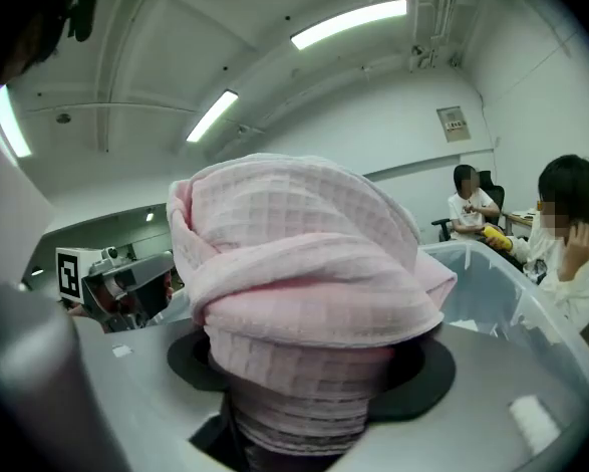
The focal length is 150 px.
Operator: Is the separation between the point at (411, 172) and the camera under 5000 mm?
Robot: Yes.
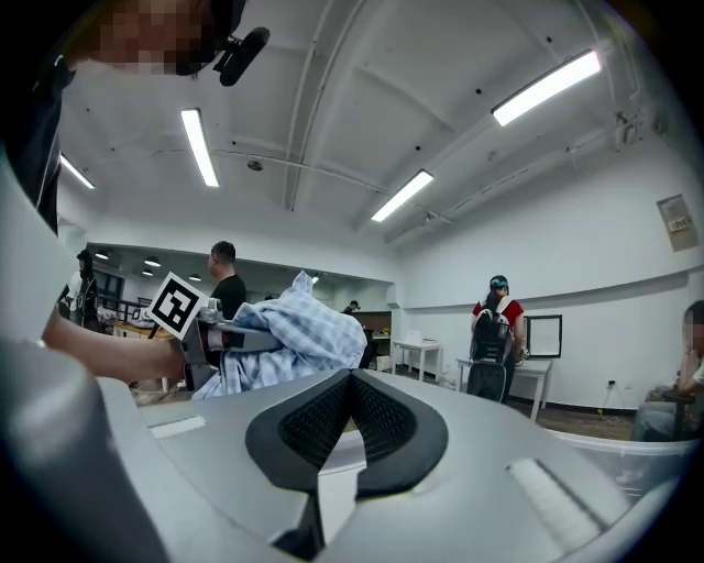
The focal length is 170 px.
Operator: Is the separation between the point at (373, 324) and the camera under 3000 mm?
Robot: No.
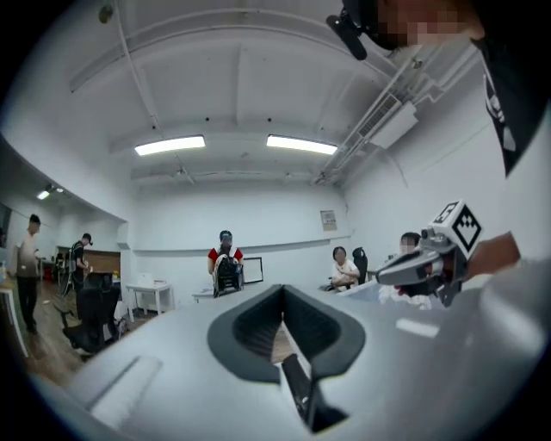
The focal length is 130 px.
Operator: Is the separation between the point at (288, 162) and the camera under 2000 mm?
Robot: No.
